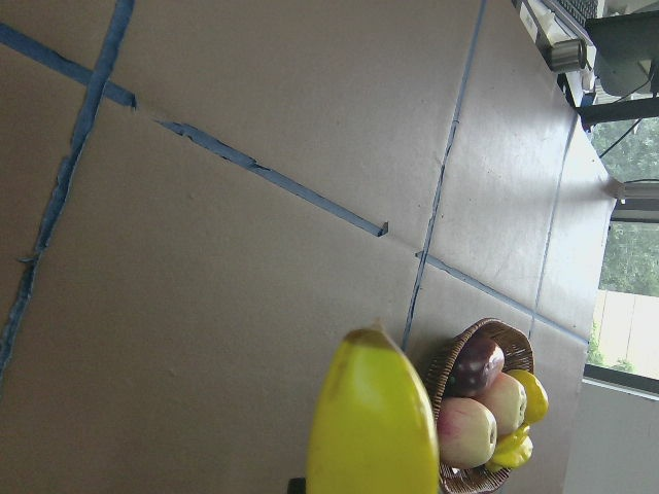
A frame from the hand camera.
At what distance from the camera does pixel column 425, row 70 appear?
Roughly 53.9cm
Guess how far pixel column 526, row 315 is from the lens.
Roughly 83.7cm
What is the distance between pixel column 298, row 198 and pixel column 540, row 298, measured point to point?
Roughly 63.6cm
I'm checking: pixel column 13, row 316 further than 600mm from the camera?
No
